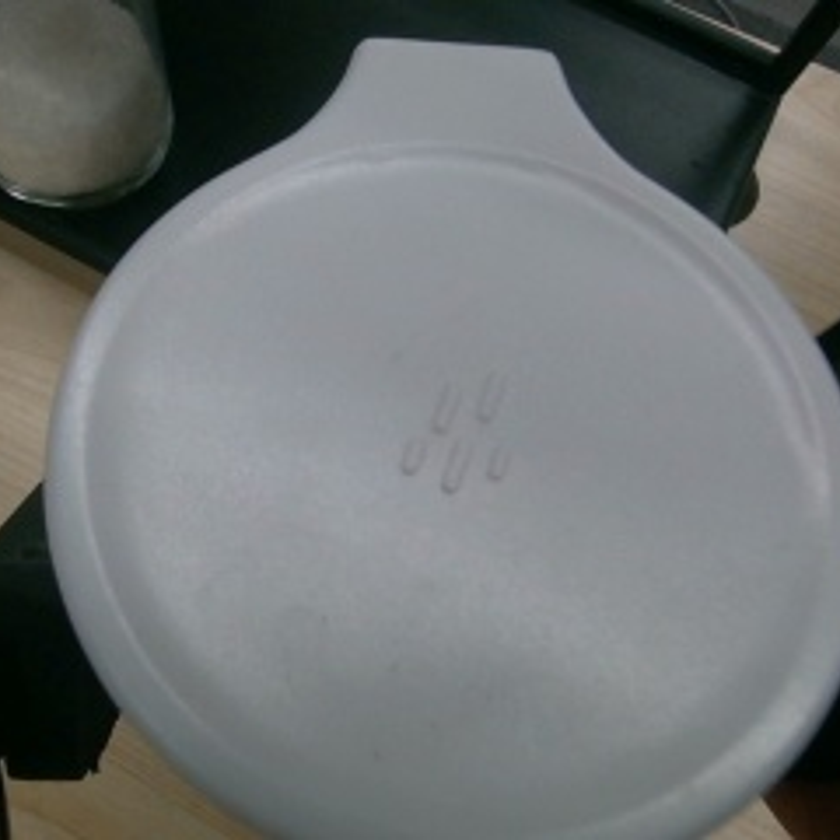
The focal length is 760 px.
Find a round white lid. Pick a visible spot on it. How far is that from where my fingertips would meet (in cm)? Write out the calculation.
Where the fingertips would meet: at (391, 463), depth ≈ 11.2 cm
Round white lid: at (460, 519), depth ≈ 6.7 cm
Ahead = object depth - fingertip depth = 6.7 - 11.2 = -4.5 cm
Right of the fingertips ≈ 0.3 cm
Down from the fingertips ≈ 0.2 cm
Total distance = sqrt(ahead^2 + right^2 + down^2) = sqrt((-4.5)^2 + 0.3^2 + 0.2^2) = 4.5 cm
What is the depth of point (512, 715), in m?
0.061
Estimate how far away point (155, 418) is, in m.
0.071
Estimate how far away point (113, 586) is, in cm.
6.5
